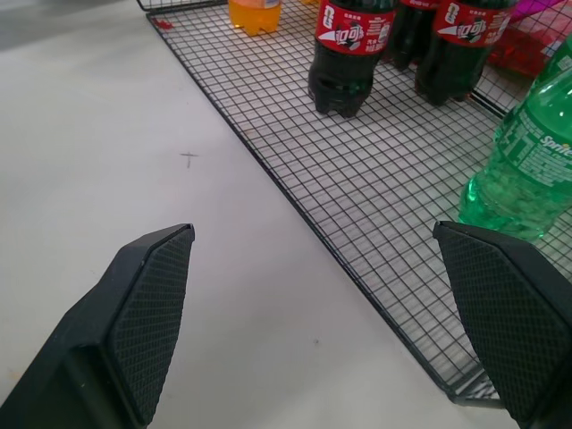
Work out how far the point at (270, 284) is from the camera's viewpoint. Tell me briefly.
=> In this image, the depth of the point at (270, 284) is roughly 23.0 centimetres.
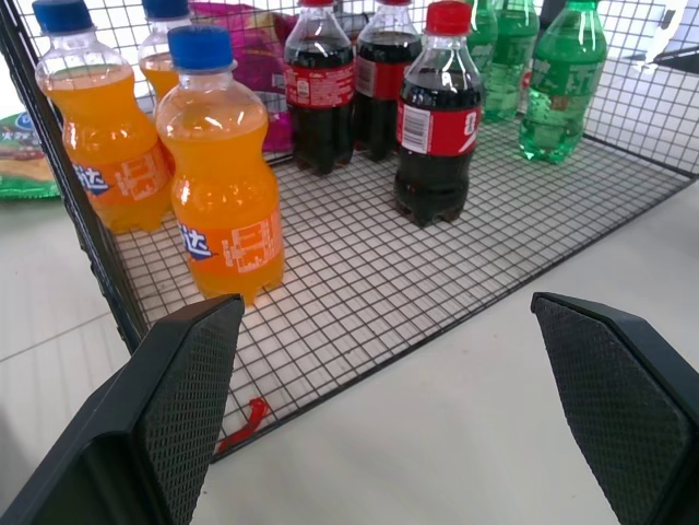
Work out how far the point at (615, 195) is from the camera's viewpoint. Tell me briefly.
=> In this image, the depth of the point at (615, 195) is roughly 38.6 centimetres.
